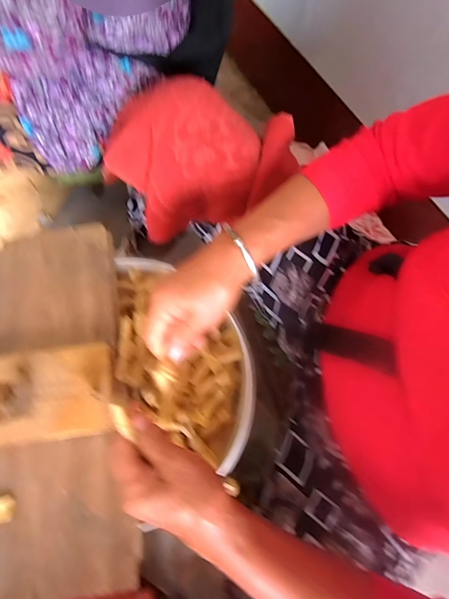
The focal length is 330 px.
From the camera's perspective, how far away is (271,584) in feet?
0.918

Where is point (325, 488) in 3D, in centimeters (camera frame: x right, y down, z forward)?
(11.0, 20.8, 42.2)

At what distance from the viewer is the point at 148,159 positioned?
0.360 m

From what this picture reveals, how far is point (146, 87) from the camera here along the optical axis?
1.341 feet

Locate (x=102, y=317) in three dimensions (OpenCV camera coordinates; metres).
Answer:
(-0.154, 0.017, 0.401)

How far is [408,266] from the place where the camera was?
31.6 cm

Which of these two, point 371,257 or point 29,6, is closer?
point 29,6

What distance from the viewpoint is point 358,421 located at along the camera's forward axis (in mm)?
361

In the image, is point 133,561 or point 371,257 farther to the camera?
point 371,257

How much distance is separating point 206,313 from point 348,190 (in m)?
0.189

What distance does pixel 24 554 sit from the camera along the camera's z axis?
349 mm

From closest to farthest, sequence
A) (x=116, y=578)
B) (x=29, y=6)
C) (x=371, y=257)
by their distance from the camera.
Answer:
(x=29, y=6) → (x=116, y=578) → (x=371, y=257)

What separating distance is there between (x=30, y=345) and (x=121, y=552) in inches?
9.18

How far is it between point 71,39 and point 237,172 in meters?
0.203

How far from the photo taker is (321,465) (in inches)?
17.08

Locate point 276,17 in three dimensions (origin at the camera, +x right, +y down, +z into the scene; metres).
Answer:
(0.111, -0.623, 0.658)

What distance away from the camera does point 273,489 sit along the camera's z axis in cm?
45.5

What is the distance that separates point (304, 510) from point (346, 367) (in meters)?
0.180

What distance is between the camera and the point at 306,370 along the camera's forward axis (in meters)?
0.433

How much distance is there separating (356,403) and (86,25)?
1.649 feet

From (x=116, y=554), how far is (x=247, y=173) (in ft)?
1.377

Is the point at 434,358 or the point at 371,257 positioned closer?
the point at 434,358

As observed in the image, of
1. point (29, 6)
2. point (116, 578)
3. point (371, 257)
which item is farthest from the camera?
point (371, 257)
